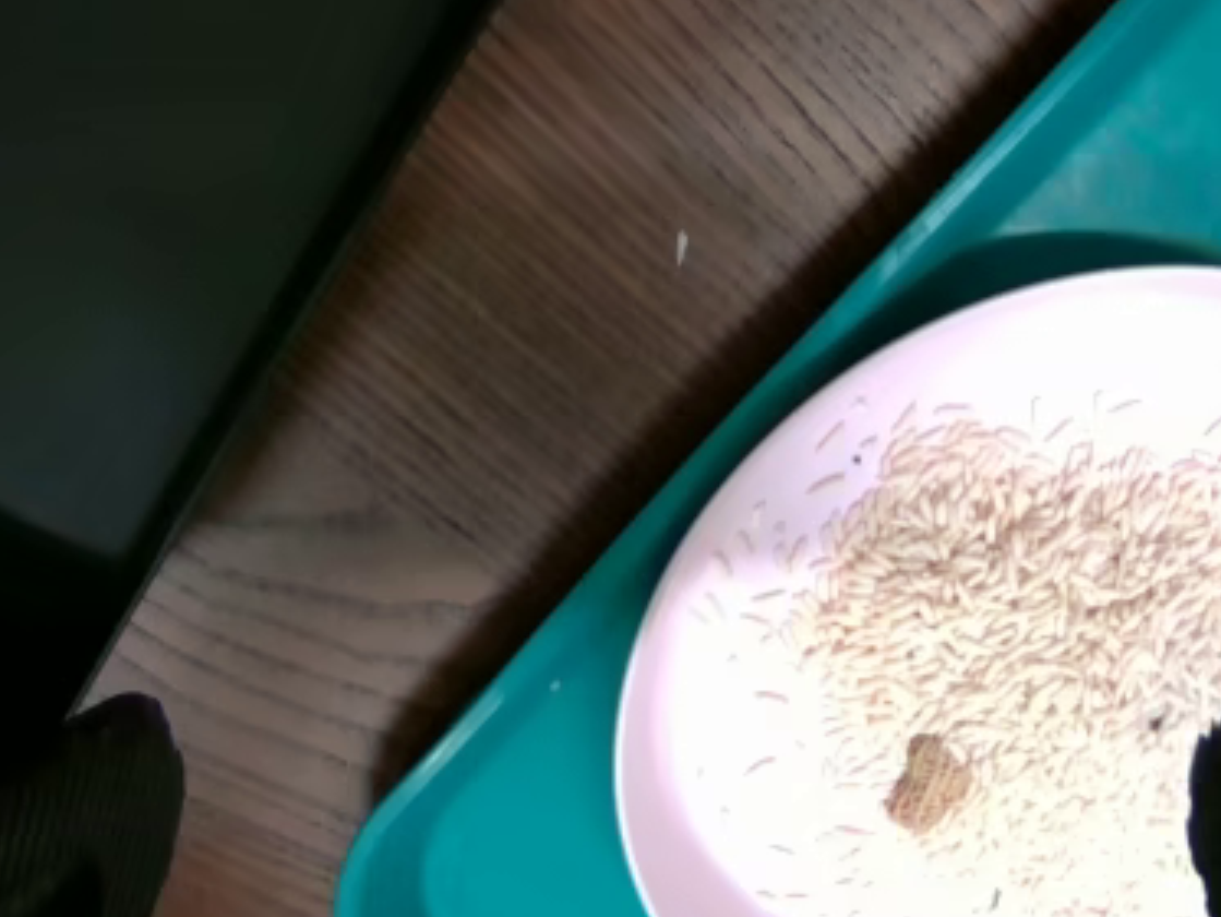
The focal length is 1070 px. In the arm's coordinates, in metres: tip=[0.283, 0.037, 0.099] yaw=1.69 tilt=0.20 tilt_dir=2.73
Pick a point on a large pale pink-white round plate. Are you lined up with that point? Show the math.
Large pale pink-white round plate: pixel (1206, 345)
Going straight down, the gripper lands at: (632, 398)
Error right in the image ≈ 0.102 m
Error up in the image ≈ 0.013 m
Image right, in the arm's axes = (cos(yaw), sin(yaw)) = (cos(1.69), sin(1.69)) = (-0.119, 0.993)
Image up, in the arm's axes = (-sin(yaw), cos(yaw)) = (-0.993, -0.119)
Move = error right × image right + error up × image up = 0.102 × (-0.119, 0.993) + 0.013 × (-0.993, -0.119) = (-0.025, 0.100) m
Goal = tip + move = (0.283, 0.037) + (-0.025, 0.100) = (0.258, 0.137) m
Length of the move = √((-0.025)² + 0.100²) = 0.103 m
Lined up (within 0.02 m)? 0.103 ≥ 0.02, so no
